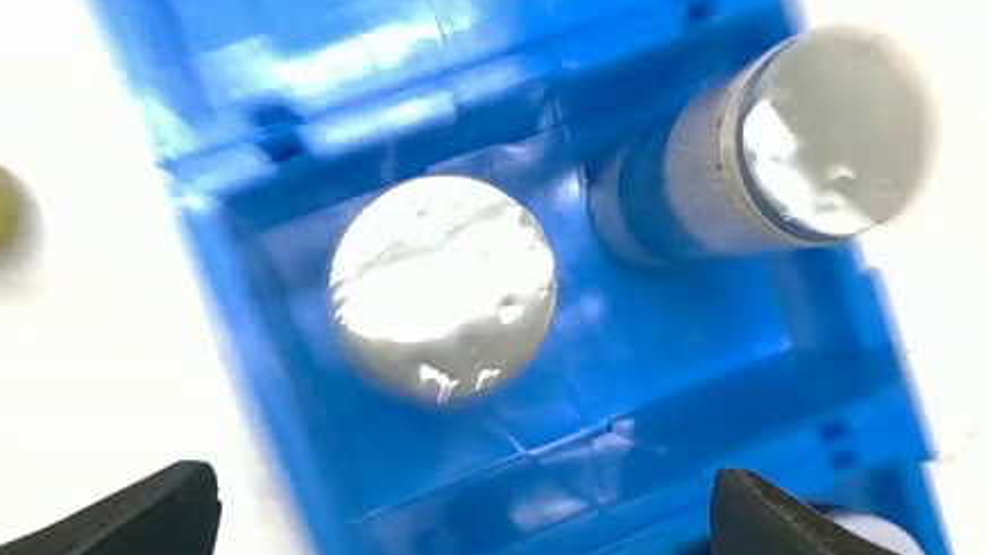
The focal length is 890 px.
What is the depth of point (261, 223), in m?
0.29
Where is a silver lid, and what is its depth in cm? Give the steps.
Position in the image: (445, 270)
Edges: (342, 339), (545, 237)
Size in pixels = √((545 - 342)² + (339 - 237)²) = 227 px
True size ≈ 6.0 cm
Distance = focal length × true size / size in pixels = 890 × 6.0 / 227 = 23.5 cm
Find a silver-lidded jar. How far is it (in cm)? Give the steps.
Position in the image: (803, 152)
Edges: (723, 86), (803, 246)
Size in pixels = √((803 - 723)² + (246 - 86)²) = 179 px
True size ≈ 5.2 cm
Distance = focal length × true size / size in pixels = 890 × 5.2 / 179 = 25.9 cm
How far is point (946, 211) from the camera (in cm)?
42.2
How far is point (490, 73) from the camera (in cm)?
27.4
